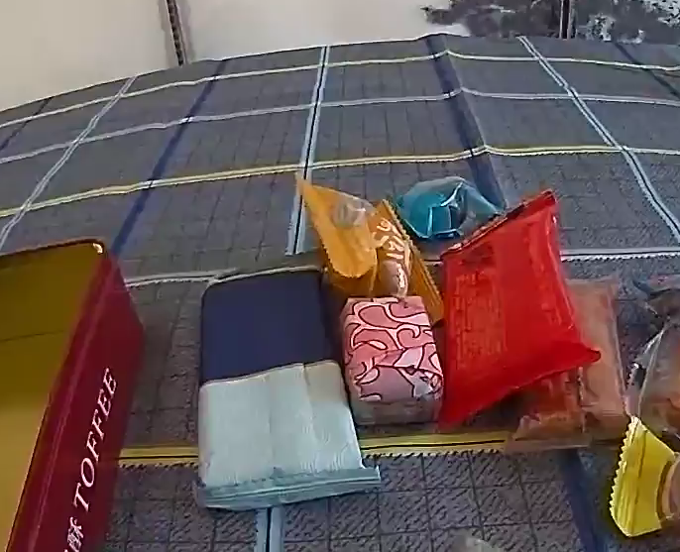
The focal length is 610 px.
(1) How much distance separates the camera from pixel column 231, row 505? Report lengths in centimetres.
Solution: Close to 18.9 cm.
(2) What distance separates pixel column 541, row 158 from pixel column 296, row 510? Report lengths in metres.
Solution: Roughly 0.276 m in a straight line.
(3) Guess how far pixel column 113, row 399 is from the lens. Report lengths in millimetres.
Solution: 220 mm from the camera.
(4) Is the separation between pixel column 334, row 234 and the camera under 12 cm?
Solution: no
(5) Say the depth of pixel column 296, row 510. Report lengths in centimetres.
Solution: Roughly 19.0 cm from the viewpoint.
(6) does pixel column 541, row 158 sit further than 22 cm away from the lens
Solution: yes
